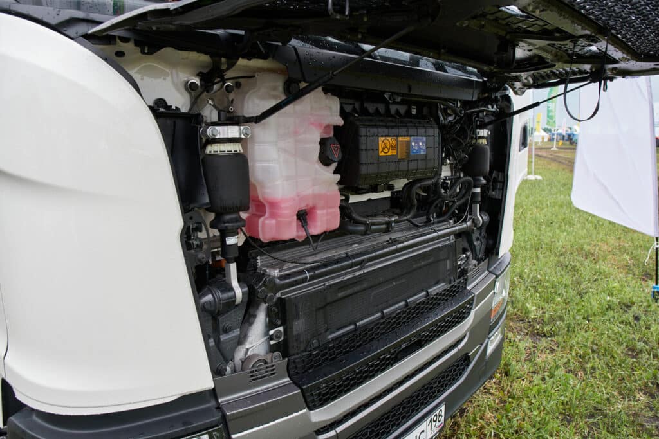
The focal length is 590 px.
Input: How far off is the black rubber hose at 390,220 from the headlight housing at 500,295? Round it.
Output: 0.8 meters
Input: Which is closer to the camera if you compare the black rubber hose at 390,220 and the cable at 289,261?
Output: the cable
